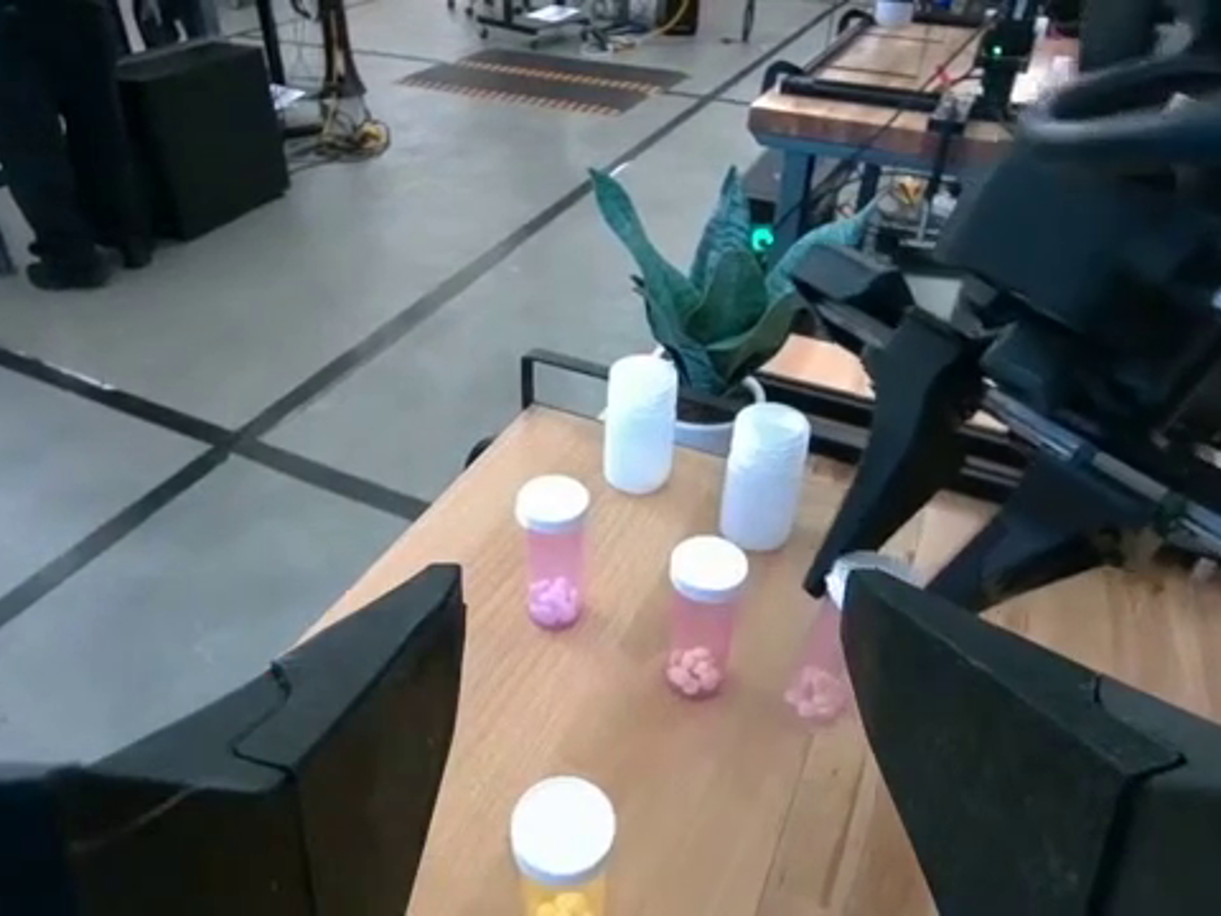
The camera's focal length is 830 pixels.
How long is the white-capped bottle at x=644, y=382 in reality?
roughly 6.4 cm
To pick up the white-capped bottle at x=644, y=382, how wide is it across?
roughly 3.2 cm
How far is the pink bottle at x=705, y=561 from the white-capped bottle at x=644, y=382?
roughly 11.4 cm
